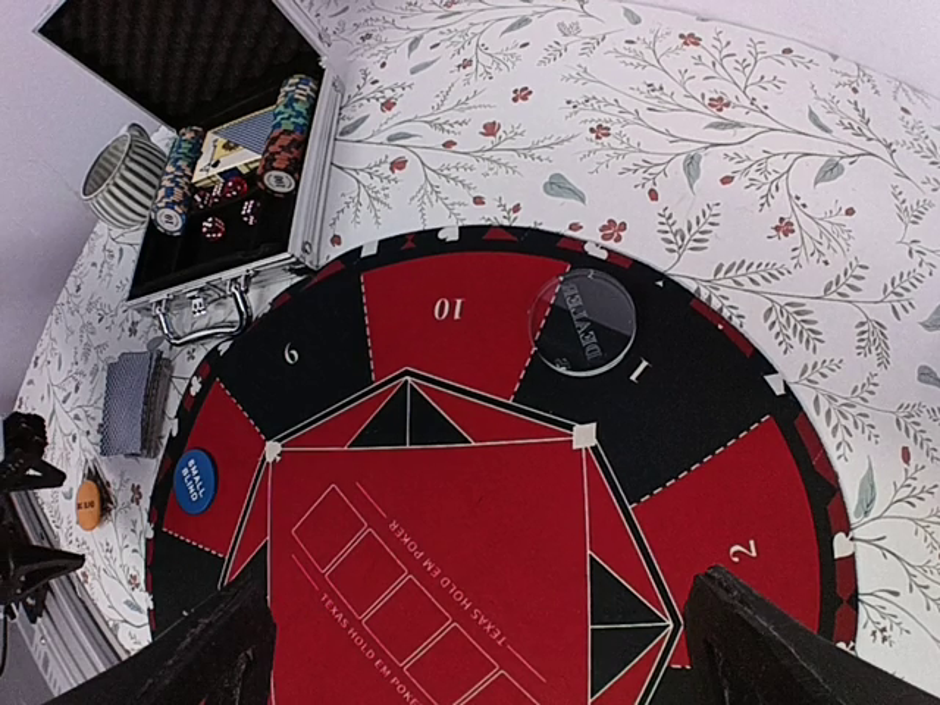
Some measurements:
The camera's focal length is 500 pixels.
(1) How far apart are the jaw tips and the blue button?
Solution: 31.6 cm
